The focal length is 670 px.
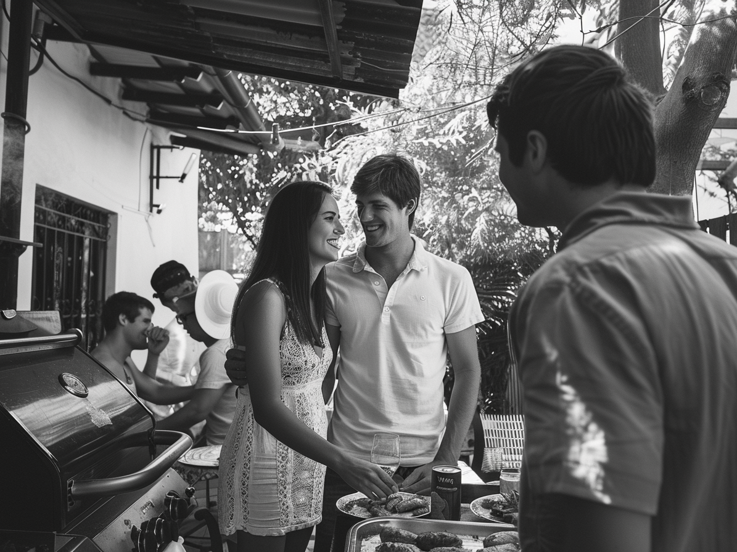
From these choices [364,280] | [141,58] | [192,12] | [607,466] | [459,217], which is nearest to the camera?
[607,466]

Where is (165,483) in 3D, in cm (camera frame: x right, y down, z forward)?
(-79, 81, 258)

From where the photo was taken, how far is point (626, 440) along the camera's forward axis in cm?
76

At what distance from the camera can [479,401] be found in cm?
794

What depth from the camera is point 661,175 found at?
3065mm

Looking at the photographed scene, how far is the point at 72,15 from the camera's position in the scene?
4.19 m

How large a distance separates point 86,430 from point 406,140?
7280 millimetres

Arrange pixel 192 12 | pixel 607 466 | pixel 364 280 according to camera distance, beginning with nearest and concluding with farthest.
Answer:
pixel 607 466
pixel 364 280
pixel 192 12

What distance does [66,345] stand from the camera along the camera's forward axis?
2303mm

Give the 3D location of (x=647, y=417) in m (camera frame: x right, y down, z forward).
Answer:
(0.32, 0.16, 0.77)

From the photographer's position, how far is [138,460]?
232 cm

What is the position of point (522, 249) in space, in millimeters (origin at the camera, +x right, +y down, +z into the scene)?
(1960, -342, 8523)

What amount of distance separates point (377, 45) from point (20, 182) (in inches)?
88.0

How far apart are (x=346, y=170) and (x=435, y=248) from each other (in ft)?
5.46

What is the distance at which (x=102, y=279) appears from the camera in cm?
592

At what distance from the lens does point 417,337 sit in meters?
2.84

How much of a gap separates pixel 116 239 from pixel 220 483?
425cm

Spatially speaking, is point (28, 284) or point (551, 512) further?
point (28, 284)

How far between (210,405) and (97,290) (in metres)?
2.25

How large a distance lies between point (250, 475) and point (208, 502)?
6.35ft

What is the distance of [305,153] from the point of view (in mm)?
12222

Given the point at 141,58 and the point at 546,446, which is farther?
the point at 141,58

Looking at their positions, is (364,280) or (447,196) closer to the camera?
(364,280)
